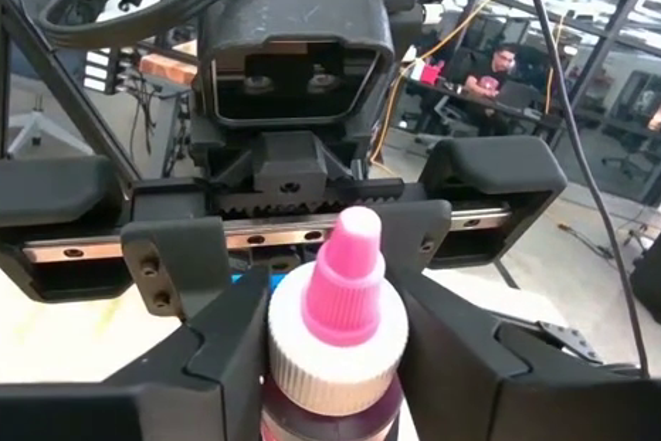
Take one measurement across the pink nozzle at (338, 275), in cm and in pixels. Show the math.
True size ≈ 1.2 cm
Edges: (313, 273), (382, 279)
Apparent size = sqrt((382 - 313)^2 + (279 - 273)^2) = 69 px
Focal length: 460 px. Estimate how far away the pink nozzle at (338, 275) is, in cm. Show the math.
Distance = focal length * true size / apparent size = 460 * 1.2 / 69 = 8.0 cm
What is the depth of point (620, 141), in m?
4.635
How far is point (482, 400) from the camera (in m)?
0.063
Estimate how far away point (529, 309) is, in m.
0.646
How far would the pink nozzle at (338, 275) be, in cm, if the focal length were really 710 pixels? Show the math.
Distance = focal length * true size / apparent size = 710 * 1.2 / 69 = 12.3 cm
